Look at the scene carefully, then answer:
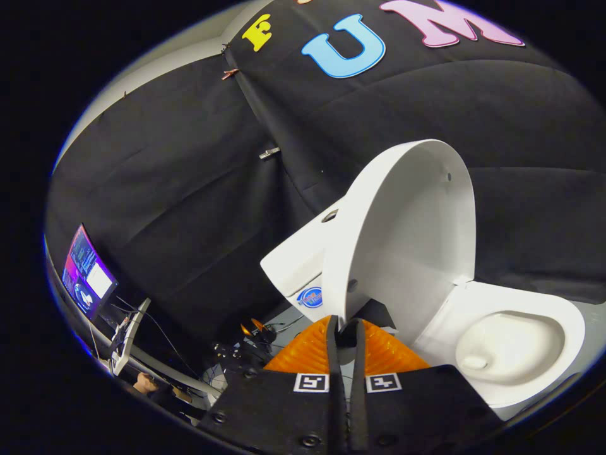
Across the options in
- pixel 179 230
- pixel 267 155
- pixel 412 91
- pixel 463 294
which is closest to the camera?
pixel 463 294

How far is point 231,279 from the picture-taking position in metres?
1.072

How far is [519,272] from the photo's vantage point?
0.411 meters

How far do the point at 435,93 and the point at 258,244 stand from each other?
1.110 metres

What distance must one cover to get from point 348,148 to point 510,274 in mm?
915

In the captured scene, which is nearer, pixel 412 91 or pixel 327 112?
pixel 412 91

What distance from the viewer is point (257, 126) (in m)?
1.082

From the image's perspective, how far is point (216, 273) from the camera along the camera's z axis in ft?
3.383

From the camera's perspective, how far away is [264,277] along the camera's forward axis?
1.165 meters

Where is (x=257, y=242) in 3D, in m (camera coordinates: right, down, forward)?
(-0.257, 0.095, 1.132)

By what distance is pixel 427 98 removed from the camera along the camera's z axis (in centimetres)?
41.0

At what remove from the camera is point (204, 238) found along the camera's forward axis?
99.4 cm

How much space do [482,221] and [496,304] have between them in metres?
0.364

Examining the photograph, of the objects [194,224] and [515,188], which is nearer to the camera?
[515,188]

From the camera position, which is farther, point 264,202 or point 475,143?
point 264,202

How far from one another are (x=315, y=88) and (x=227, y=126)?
548 mm

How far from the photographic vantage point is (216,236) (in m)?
1.025

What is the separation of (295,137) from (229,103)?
51.8cm

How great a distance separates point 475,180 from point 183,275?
133.3 cm

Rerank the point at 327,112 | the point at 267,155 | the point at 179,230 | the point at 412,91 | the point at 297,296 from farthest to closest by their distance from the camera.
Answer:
the point at 267,155 > the point at 179,230 > the point at 327,112 > the point at 412,91 > the point at 297,296

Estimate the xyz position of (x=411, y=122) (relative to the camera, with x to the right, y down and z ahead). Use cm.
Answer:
(32.2, -39.4, 51.4)

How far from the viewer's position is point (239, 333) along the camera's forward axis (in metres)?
1.118

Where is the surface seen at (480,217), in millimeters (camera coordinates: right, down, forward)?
(561, -47, 483)
